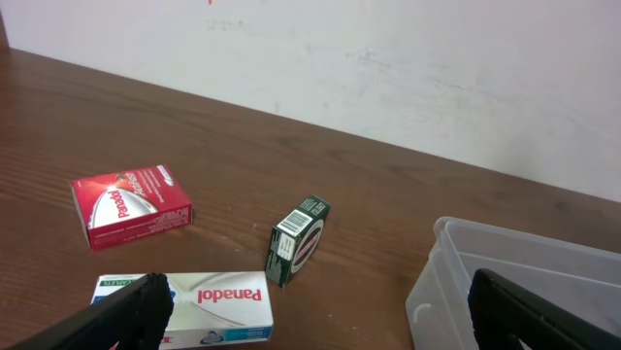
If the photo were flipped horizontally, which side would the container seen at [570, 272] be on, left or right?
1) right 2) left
2
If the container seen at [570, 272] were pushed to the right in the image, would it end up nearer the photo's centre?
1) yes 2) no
2
